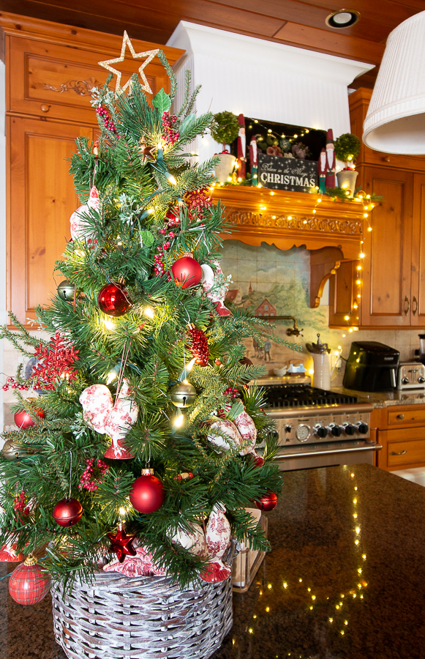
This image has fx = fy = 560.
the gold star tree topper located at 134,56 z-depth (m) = 1.25
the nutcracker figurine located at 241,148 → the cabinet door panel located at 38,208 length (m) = 1.14
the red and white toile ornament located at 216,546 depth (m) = 0.92
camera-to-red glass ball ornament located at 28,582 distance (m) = 0.92
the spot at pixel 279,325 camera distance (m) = 3.64
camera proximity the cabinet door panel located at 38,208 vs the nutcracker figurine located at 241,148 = cabinet door panel
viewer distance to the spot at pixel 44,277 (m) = 2.48
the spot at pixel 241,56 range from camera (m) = 3.04
